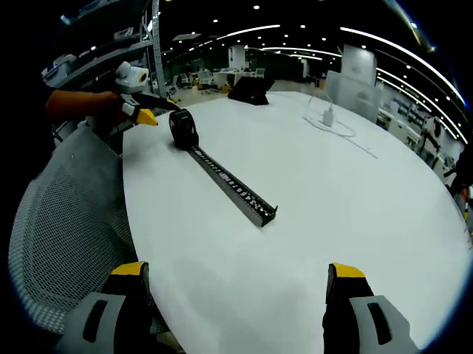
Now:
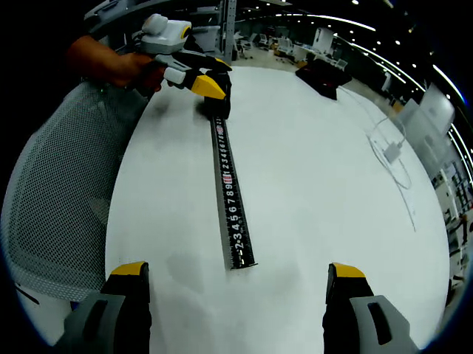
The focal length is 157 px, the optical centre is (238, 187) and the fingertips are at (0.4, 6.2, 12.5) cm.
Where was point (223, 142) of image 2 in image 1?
[206, 158]
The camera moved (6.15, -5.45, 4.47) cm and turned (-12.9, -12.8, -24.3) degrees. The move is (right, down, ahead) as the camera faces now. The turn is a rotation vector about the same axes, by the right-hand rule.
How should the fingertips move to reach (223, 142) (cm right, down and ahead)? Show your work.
In image 1: (206, 158)
Lens distortion: small
Corrected for the turn = (206, 158) rotated by (12.9, 12.8, 24.3) degrees = (263, 117)
Disparity in x = 263 - 223 = 40 px
Pixels from centre = 263 - 238 = 25 px
Depth = (focal length * move right - pixels from centre * move ahead) / disparity = (157 * 6.15 - 25 * 4.47) / 40 = (965.55 - 111.75) / 40 = 853.8 / 40 = 21.3 cm
Right of the camera ~ -2.1 cm
Down from the camera ~ -6.3 cm
Offset = (right, down, depth) - fingertips = (-2.1, -6.3, 21.3) - (0.4, 6.2, 12.5) = (-2.5, -12.5, 8.8) cm
Is that point where the fingertips would close? no
